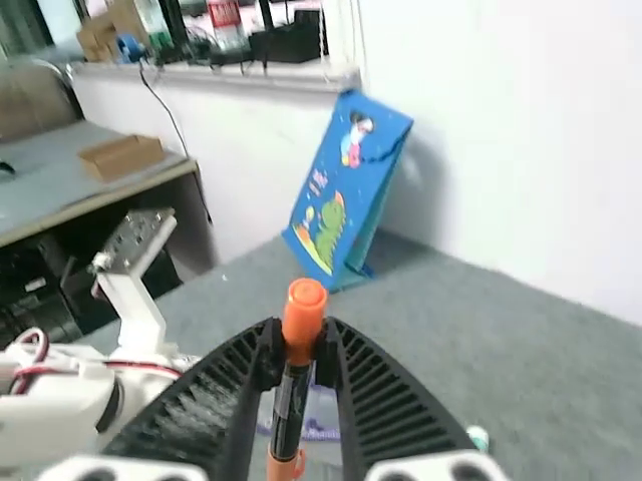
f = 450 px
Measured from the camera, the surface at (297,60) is 801 mm away.
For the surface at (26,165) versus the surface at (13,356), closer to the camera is the surface at (13,356).
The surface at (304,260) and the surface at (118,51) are 1212 mm apart.
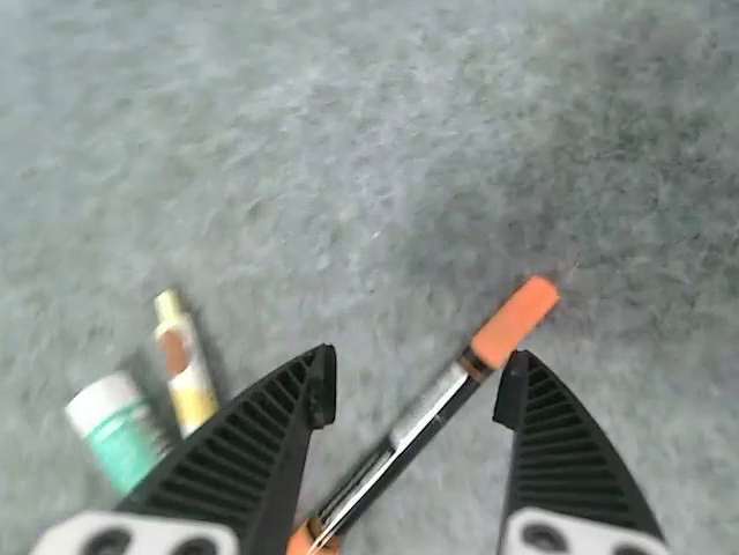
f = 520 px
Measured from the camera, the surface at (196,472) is 86 mm away.
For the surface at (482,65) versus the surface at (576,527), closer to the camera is the surface at (576,527).
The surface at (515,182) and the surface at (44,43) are 198 mm apart.
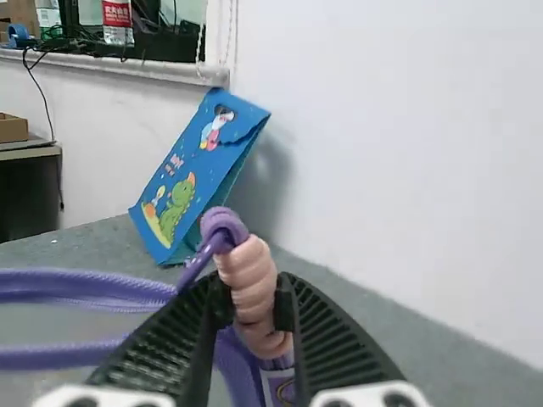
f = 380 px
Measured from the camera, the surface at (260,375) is 130 mm away.
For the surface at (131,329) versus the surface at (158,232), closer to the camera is the surface at (131,329).
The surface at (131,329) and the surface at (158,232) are 195 mm apart.
